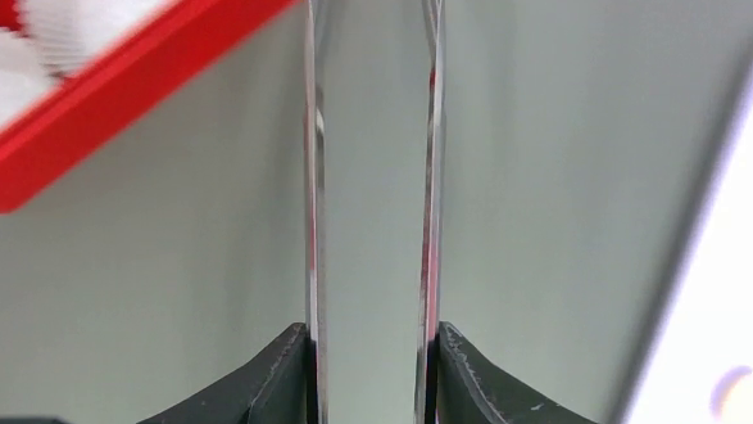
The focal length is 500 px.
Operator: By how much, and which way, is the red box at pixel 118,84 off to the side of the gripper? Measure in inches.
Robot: Left 4 in.
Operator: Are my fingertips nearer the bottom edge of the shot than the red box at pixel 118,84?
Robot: Yes.
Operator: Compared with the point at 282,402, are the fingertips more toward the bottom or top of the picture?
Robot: Top.
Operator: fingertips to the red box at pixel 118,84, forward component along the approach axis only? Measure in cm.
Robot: ~12 cm.
